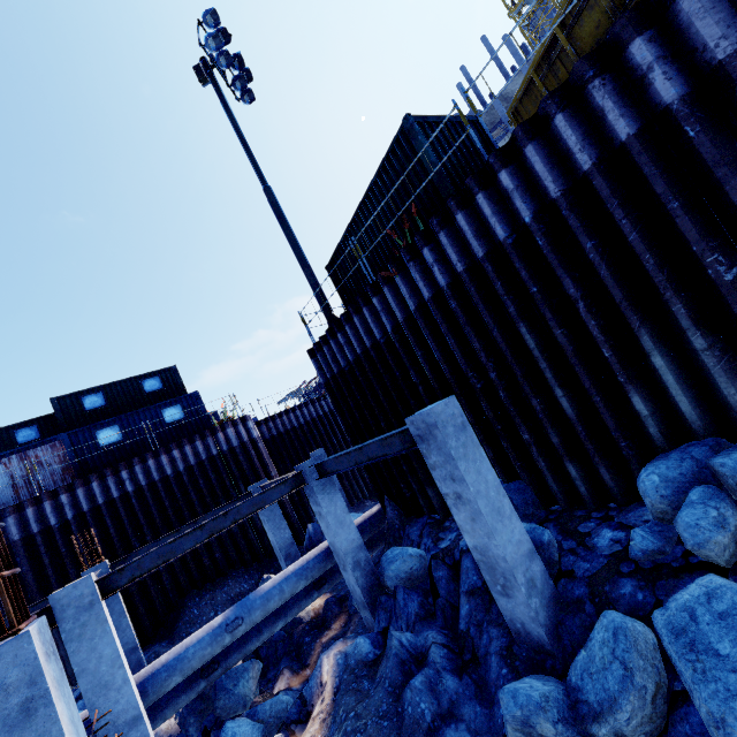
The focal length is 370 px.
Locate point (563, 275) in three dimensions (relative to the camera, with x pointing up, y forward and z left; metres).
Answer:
(1.43, 5.70, -3.02)

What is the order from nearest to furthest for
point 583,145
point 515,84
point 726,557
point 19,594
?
1. point 19,594
2. point 726,557
3. point 583,145
4. point 515,84

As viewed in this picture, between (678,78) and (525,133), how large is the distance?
1786 millimetres

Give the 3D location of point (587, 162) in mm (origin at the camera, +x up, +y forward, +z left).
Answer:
(2822, 5059, -3011)

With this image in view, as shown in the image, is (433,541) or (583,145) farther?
(433,541)

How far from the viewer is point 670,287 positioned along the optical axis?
15.7ft

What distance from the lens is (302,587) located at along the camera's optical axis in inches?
398

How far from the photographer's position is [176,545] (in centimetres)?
754

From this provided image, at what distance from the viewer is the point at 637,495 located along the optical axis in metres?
5.96

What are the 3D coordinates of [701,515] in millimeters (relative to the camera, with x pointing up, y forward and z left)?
(-1686, 4230, -3827)

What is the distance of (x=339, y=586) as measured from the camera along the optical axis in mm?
12688

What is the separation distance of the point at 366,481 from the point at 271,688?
15.7 metres

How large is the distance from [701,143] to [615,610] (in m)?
5.68

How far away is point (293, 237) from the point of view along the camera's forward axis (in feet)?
40.8

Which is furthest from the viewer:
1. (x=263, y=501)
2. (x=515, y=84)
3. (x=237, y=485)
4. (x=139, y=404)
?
(x=515, y=84)

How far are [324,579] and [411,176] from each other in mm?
11228

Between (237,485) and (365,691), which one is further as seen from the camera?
(237,485)

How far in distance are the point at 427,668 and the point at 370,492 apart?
19474mm

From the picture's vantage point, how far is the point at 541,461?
6.92m

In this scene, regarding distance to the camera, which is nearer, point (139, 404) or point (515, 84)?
point (139, 404)

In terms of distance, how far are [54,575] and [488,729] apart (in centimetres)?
1544

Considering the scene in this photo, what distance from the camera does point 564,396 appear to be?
6.25 m

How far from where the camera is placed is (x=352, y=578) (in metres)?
8.91
